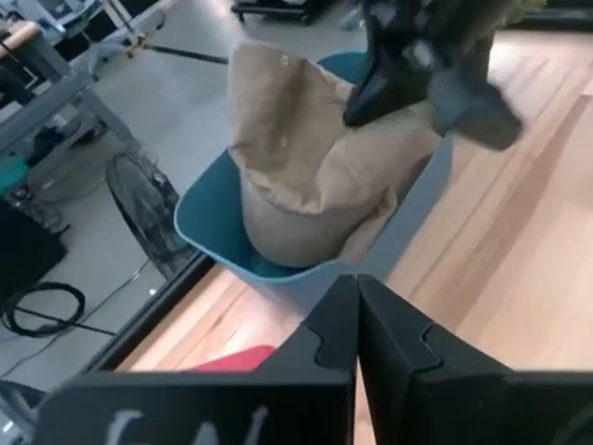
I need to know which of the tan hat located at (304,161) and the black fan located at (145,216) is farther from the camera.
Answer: As for the tan hat located at (304,161) and the black fan located at (145,216), the farther away is the black fan.
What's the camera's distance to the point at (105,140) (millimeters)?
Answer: The distance between the lens and the point at (105,140) is 2994 millimeters.
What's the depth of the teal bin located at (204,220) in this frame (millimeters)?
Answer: The z-distance from the camera to the teal bin located at (204,220) is 409 millimeters.
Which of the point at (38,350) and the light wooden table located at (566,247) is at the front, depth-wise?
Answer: Checking the point at (38,350) against the light wooden table located at (566,247), the one with less depth is the light wooden table located at (566,247).
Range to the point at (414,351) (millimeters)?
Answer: Relative to the camera, the point at (414,351) sits at a depth of 63 millimeters.
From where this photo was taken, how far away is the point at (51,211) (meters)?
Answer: The distance between the lens and the point at (51,211) is 2.537 meters.
